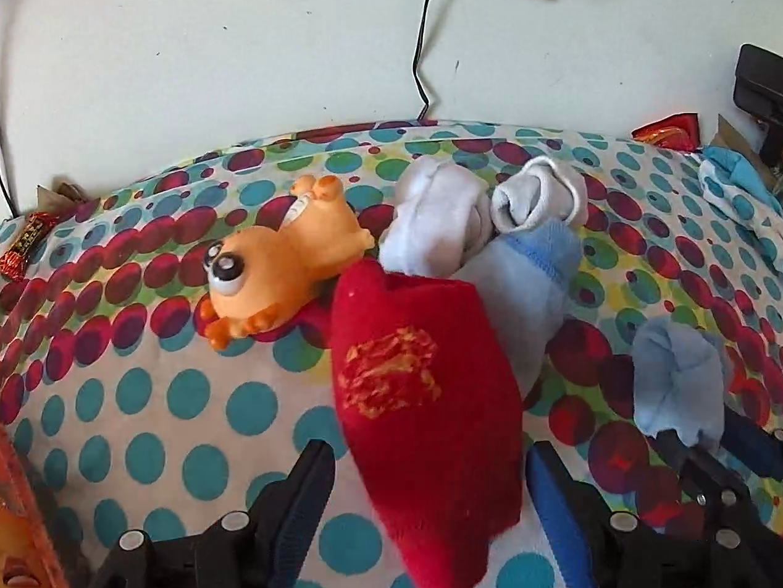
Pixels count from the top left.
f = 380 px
Of the red sock at (426, 389) and the polka-dot cloth at (155, 431), the lower depth value goes to the red sock.
A gripper closing on the red sock at (426, 389) needs an opening of about 0.055 m.
The white sock at (443, 222) lies at roughly 0.147 m from the camera.
